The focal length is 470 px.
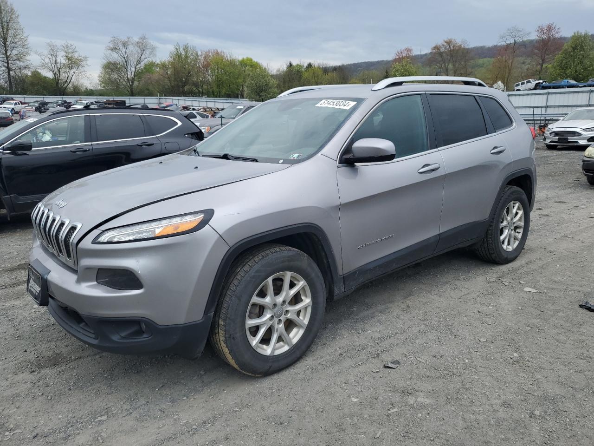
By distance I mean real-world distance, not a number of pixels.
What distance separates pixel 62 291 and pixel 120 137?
544cm

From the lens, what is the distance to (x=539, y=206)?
7.92m

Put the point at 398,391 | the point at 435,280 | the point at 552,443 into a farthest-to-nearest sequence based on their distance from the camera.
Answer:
the point at 435,280 → the point at 398,391 → the point at 552,443

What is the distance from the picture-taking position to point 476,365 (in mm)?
3055

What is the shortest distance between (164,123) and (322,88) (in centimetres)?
461

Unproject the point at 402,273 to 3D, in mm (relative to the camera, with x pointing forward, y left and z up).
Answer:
(4730, -1066, -513)

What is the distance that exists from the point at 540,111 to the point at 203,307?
28.4 metres

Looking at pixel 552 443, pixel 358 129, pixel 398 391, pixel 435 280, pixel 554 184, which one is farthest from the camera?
pixel 554 184

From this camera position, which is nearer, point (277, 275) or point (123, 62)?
point (277, 275)

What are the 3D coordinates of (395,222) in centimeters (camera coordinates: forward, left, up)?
(357, -75, 0)

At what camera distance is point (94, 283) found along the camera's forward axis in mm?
2529

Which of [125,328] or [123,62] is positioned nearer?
[125,328]

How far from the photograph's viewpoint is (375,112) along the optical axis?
140 inches

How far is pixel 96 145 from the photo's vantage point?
7285mm

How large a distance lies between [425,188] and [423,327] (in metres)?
1.09

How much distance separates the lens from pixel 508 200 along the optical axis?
4648 millimetres

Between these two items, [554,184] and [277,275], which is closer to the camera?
[277,275]

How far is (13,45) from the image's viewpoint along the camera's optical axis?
214 feet

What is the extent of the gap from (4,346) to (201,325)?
72.7 inches

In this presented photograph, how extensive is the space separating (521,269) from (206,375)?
3398 millimetres

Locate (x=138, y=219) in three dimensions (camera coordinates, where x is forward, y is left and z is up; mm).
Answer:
(2527, 853, 16)

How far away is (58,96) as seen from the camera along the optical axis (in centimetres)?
6134

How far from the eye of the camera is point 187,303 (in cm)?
254
